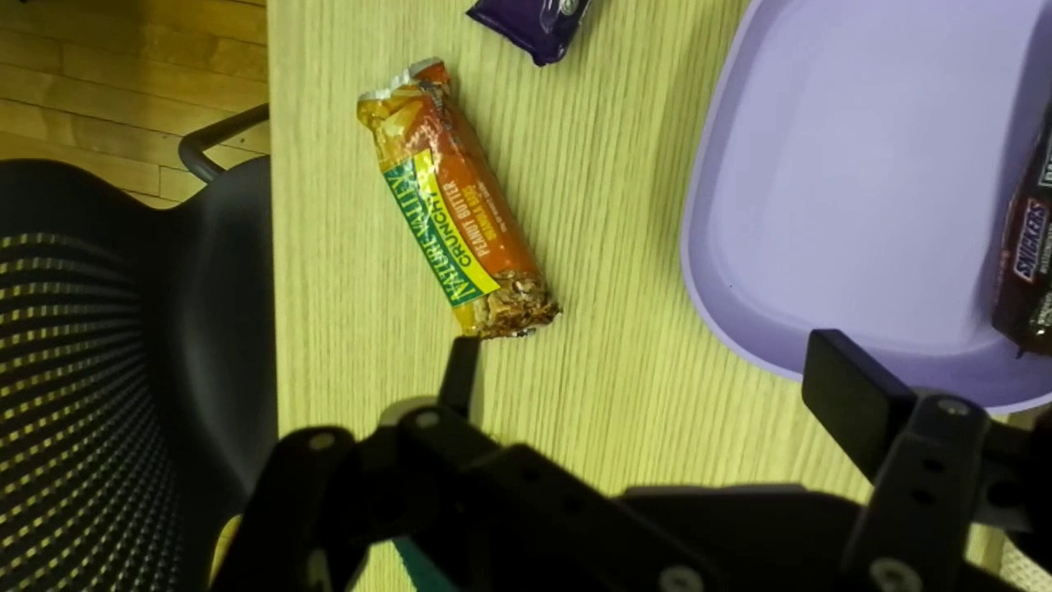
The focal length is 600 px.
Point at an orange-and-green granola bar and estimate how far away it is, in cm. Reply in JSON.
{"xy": [468, 215], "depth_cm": 25.4}
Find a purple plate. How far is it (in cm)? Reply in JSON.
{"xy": [839, 164], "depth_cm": 25.3}
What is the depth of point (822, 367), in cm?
14.7
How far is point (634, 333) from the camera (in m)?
0.287
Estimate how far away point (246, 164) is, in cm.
59.5
